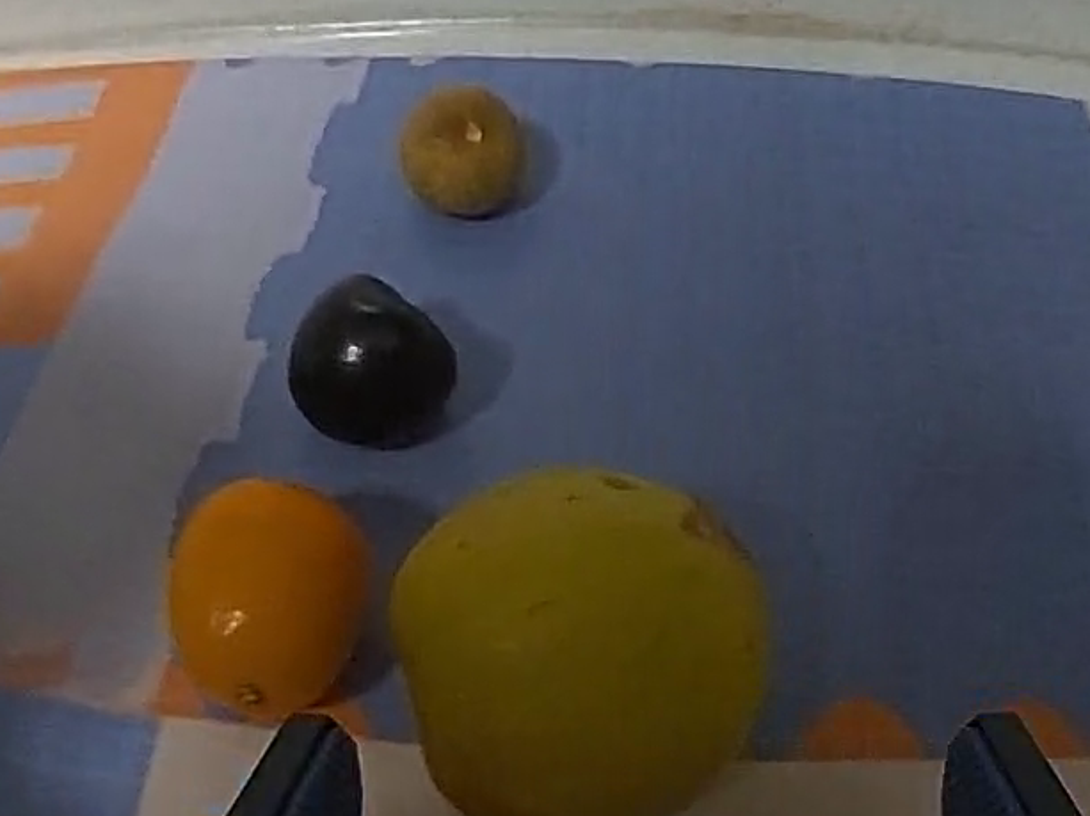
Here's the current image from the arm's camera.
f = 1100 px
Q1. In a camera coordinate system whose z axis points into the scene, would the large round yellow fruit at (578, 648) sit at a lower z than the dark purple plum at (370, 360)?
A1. Yes

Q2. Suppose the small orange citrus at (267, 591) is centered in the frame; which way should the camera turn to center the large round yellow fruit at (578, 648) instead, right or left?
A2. Right

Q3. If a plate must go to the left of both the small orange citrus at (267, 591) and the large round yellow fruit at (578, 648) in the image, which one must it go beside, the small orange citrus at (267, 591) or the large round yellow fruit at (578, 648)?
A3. The small orange citrus

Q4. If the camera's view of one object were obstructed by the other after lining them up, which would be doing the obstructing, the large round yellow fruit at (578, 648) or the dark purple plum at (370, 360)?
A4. The large round yellow fruit

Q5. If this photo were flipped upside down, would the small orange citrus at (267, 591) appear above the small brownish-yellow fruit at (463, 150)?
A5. Yes

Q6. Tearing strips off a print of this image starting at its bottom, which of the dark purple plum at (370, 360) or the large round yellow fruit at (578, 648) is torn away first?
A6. The large round yellow fruit

